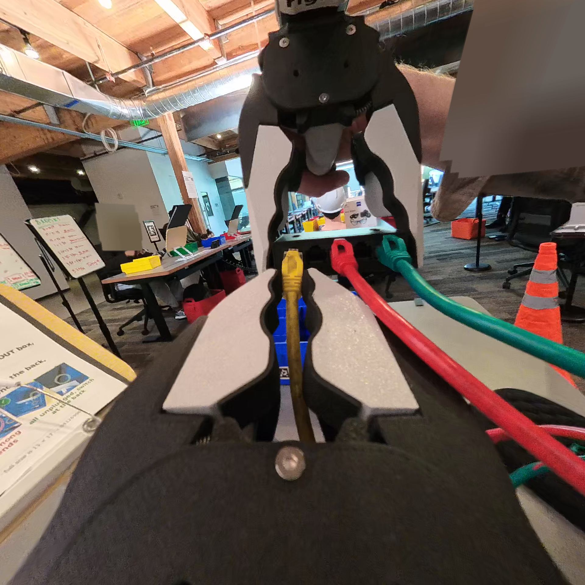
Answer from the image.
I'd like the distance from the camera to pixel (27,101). 376.5 cm
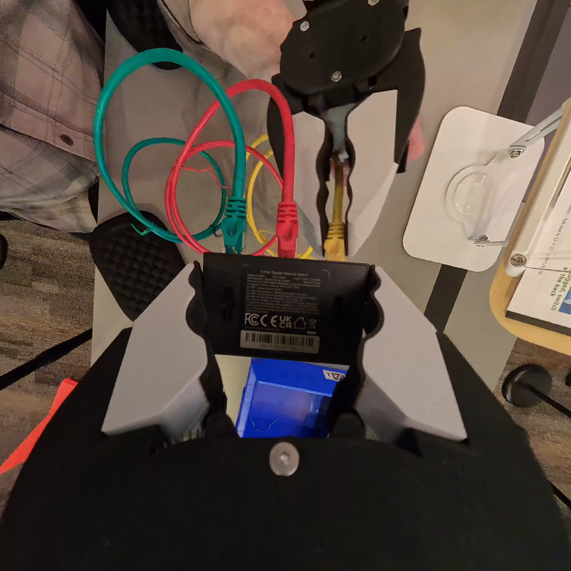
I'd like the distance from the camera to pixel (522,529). 4.4 cm
